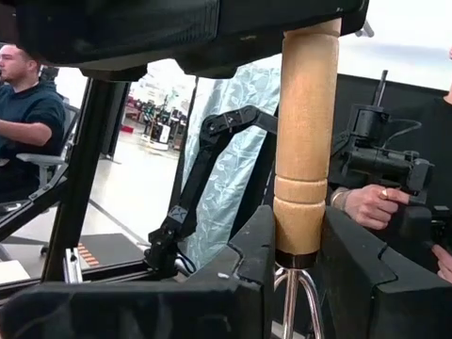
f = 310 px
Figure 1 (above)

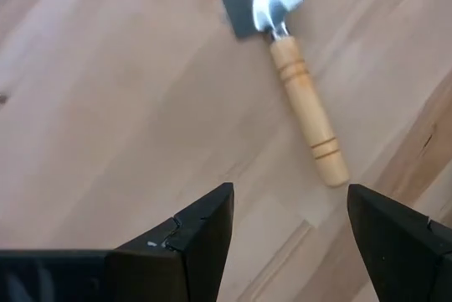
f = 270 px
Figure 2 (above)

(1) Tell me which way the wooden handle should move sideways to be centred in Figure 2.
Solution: Left.
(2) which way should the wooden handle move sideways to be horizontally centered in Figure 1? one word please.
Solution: Left.
